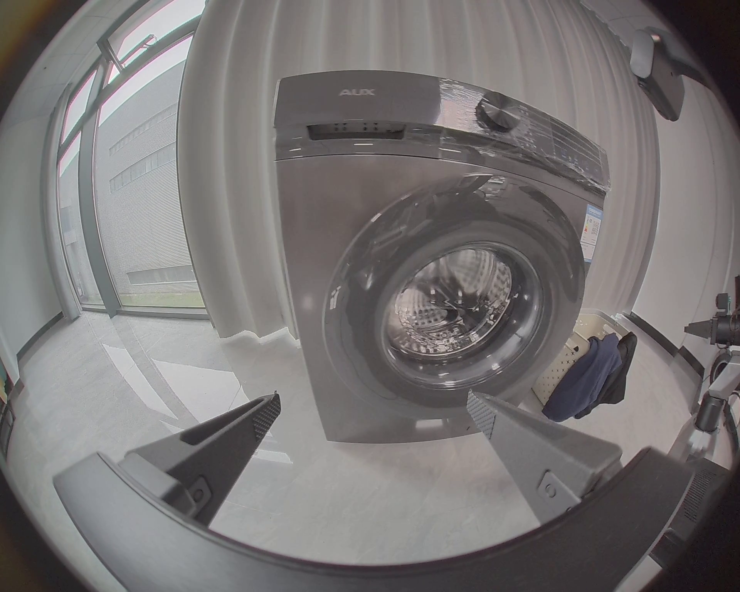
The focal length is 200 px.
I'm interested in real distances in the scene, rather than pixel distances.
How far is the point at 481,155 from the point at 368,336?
0.302 metres

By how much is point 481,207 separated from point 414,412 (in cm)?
42.7

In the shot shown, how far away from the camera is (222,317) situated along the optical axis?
88.0 centimetres

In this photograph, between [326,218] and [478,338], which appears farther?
[478,338]

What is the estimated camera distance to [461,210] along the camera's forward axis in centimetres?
24.4

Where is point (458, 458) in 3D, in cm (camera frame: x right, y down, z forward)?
(27.0, 49.3, 47.5)

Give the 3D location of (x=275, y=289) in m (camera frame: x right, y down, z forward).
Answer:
(-0.439, -0.031, 0.892)

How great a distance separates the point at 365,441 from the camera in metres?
0.523

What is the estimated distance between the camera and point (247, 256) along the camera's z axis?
770 millimetres

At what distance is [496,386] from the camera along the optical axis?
1.218 ft

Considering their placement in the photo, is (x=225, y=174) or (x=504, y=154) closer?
(x=504, y=154)

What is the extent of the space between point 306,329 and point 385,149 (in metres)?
0.293

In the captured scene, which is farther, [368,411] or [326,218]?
[368,411]

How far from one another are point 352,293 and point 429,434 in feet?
1.709

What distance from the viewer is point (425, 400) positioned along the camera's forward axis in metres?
0.406

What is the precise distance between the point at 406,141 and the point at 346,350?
302 millimetres

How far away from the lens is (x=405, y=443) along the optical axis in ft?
1.747

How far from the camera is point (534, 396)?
63.4 cm

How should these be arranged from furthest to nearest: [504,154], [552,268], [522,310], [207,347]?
[207,347]
[522,310]
[552,268]
[504,154]

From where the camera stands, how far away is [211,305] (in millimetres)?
830

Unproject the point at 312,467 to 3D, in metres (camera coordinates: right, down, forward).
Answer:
(-0.165, 0.494, 0.458)

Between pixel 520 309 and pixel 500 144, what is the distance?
29.7 cm

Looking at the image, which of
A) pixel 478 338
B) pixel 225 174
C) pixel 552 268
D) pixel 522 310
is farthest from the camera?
pixel 225 174
